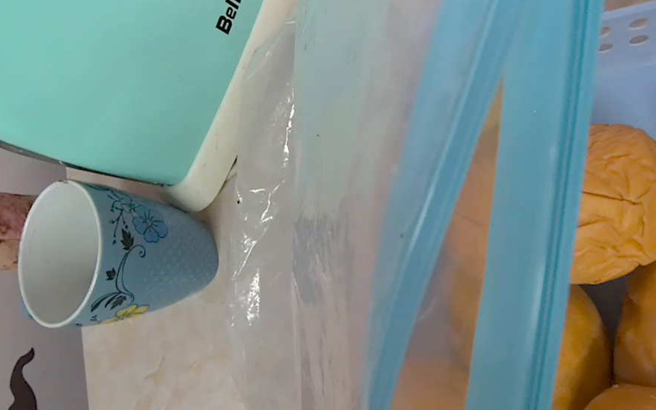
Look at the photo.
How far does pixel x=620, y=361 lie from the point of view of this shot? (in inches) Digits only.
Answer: 7.8
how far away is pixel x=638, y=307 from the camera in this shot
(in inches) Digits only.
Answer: 7.7
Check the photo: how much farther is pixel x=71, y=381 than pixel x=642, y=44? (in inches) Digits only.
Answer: 10.6
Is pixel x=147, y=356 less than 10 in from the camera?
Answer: no
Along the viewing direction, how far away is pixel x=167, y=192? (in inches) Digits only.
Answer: 13.8
